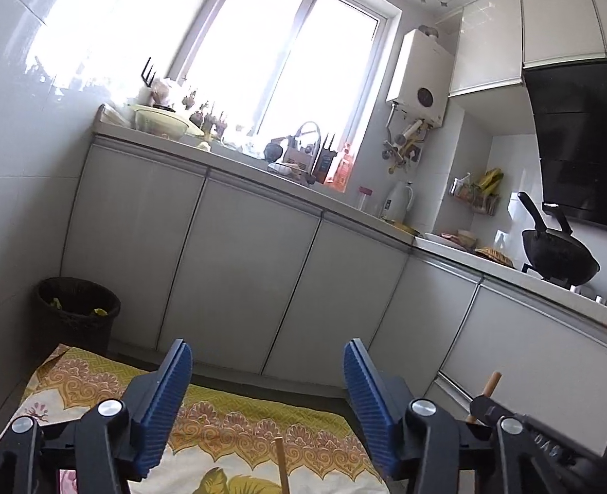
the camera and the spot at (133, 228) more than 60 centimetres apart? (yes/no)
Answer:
Yes.
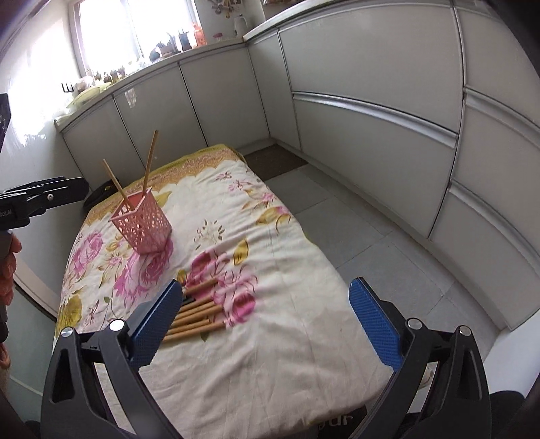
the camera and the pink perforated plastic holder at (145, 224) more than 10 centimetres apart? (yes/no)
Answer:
Yes.
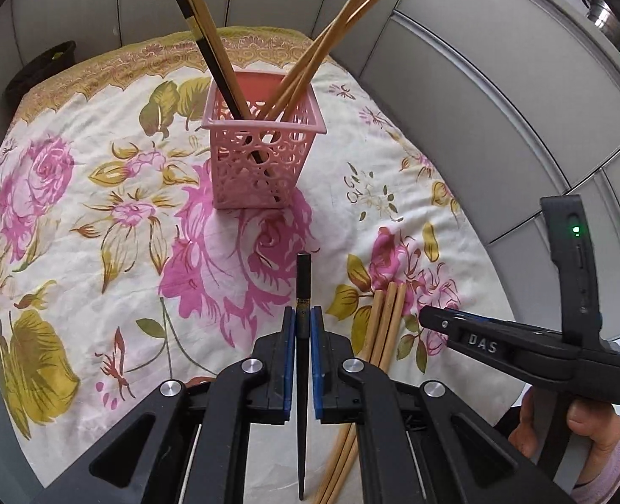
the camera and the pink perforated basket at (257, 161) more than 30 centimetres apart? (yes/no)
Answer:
No.
